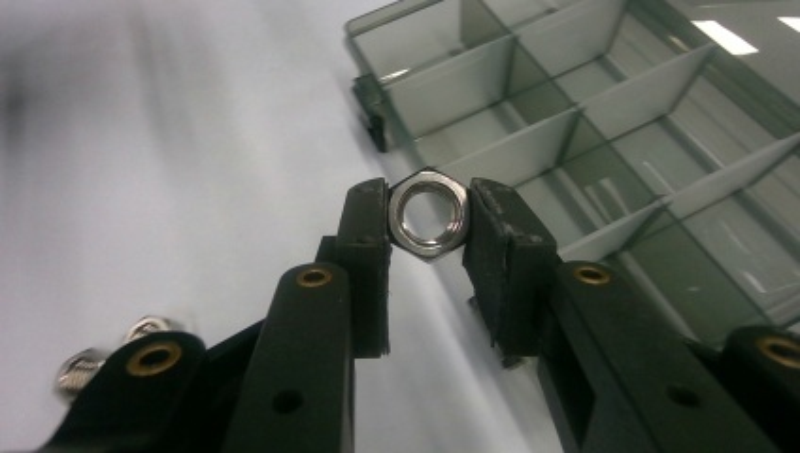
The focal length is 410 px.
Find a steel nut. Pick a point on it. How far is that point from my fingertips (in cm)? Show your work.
Where the fingertips would meet: pixel (431, 257), depth: about 11.2 cm
Steel nut: pixel (425, 182), depth: about 9.0 cm
Ahead = object depth - fingertip depth = 9.0 - 11.2 = -2.2 cm
Right of the fingertips: about -0.3 cm
Down from the fingertips: about -1.8 cm
Distance = sqrt(ahead^2 + right^2 + down^2) = sqrt((-2.2)^2 + (-0.3)^2 + (-1.8)^2) = 2.9 cm
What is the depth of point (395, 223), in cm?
8.9
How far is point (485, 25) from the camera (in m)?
0.199
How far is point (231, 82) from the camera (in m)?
0.253
